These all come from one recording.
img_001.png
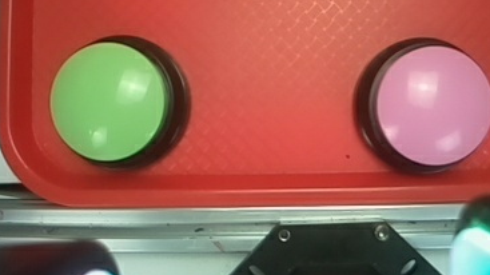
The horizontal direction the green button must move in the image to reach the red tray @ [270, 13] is right.
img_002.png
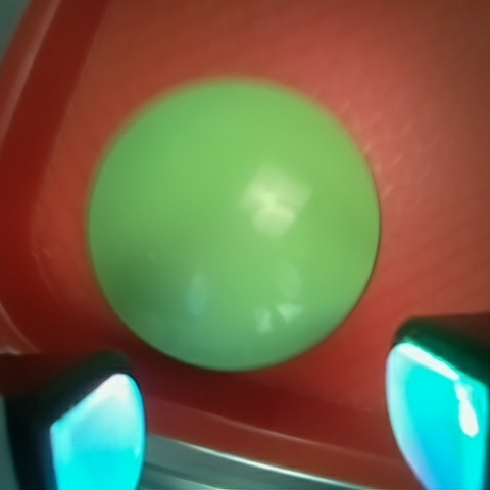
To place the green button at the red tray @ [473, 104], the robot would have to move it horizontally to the right in the image.
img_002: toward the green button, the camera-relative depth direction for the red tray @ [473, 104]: closer
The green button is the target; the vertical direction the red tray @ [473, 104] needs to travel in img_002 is down.
